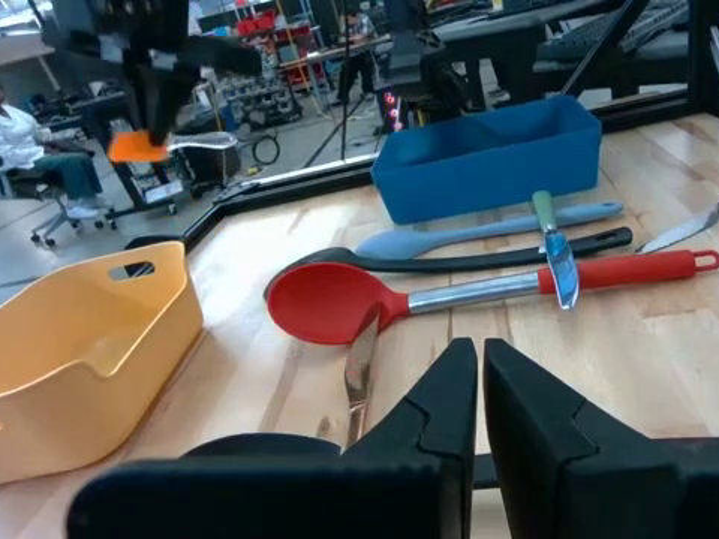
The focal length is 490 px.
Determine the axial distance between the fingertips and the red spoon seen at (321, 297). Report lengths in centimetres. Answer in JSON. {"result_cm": 25.6}
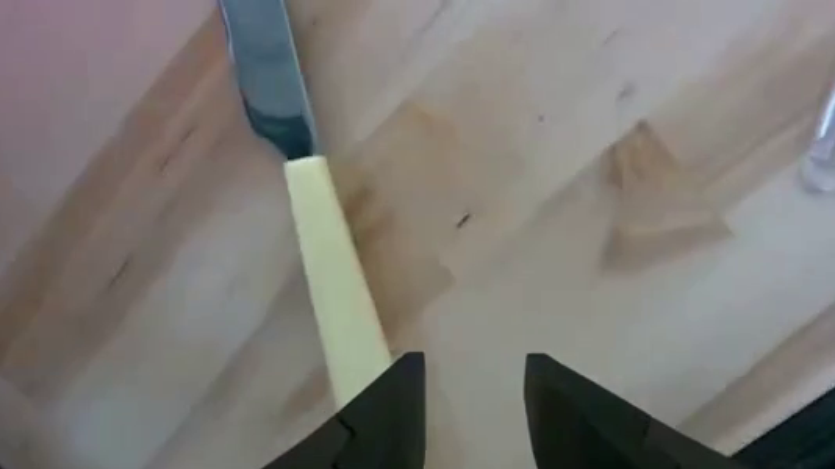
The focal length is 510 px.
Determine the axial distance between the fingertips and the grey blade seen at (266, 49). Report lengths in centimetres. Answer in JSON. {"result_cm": 3.8}
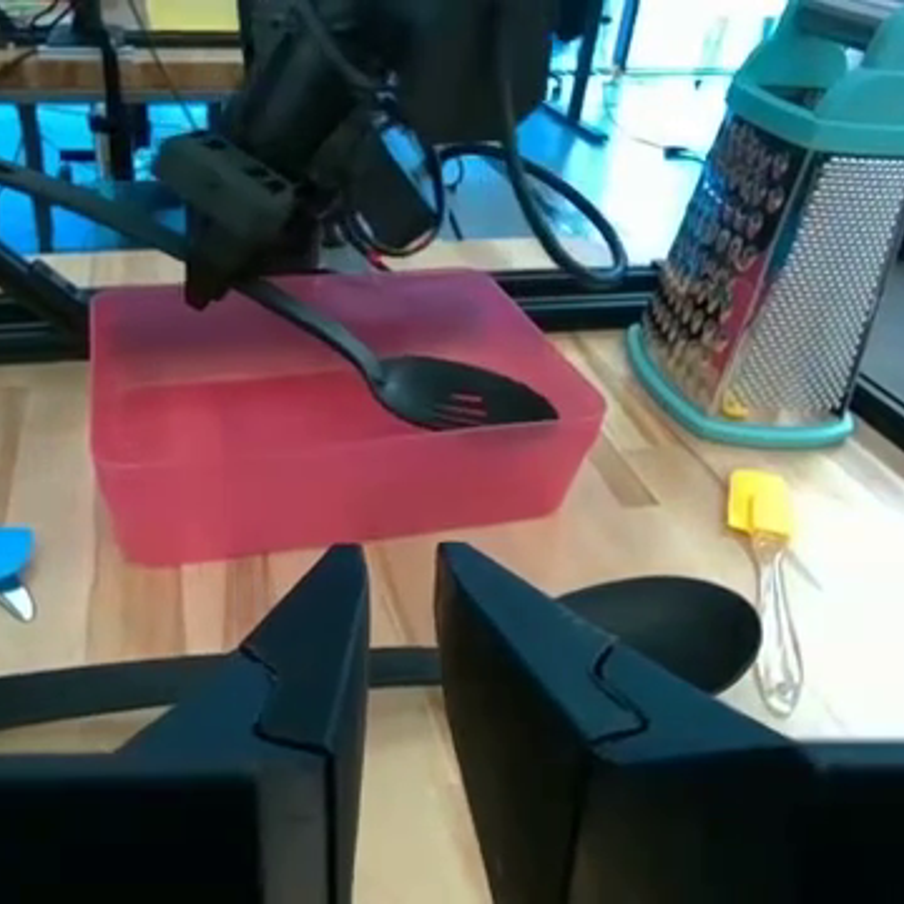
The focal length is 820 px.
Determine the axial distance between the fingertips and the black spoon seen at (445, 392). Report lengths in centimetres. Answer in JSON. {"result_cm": 31.4}
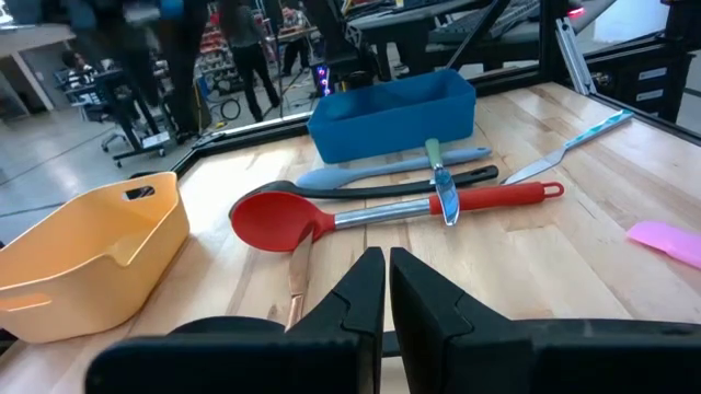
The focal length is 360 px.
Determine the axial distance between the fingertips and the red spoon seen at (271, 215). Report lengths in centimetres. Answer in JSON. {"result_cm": 25.7}
